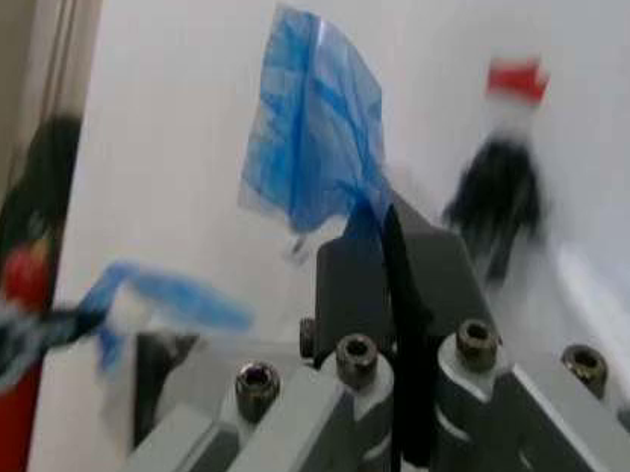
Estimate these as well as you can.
the spot at x=547, y=23 depth value ... 47.8 centimeters
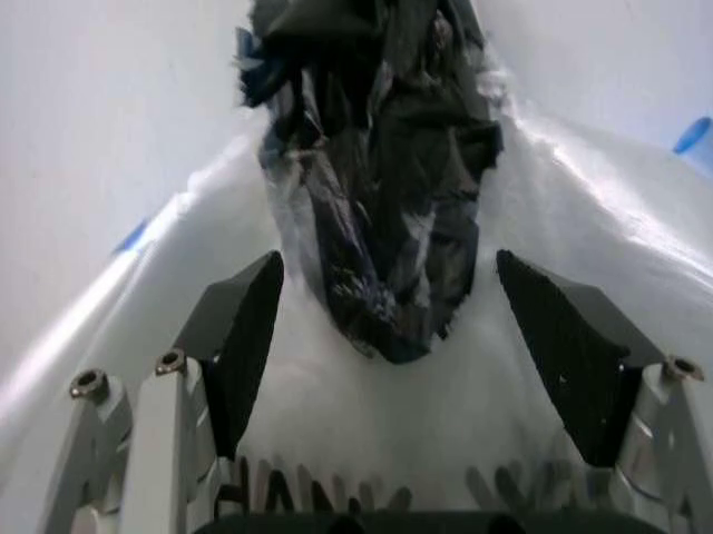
the spot at x=673, y=194 depth value ... 10.6 centimeters
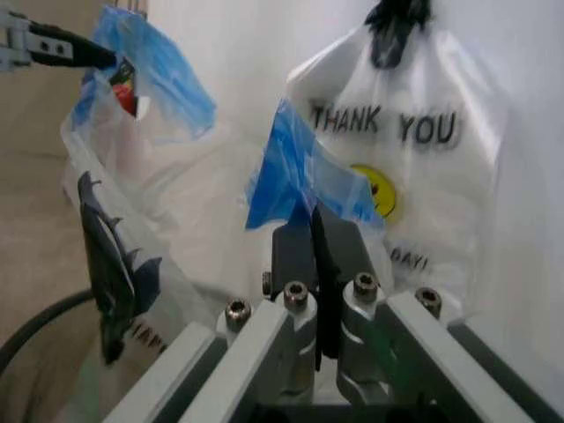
the spot at x=523, y=122 depth value ... 37.0 centimeters
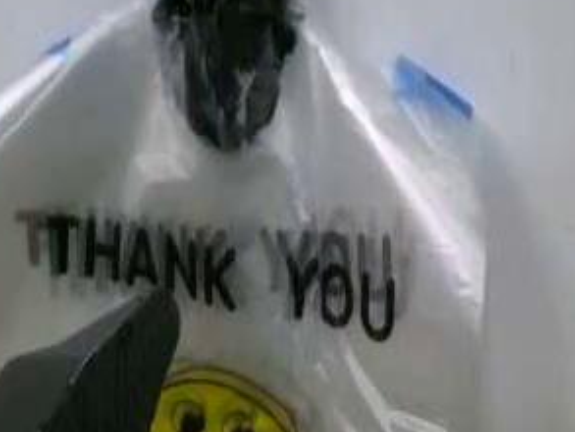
the spot at x=346, y=427 depth value ... 38.0 centimeters
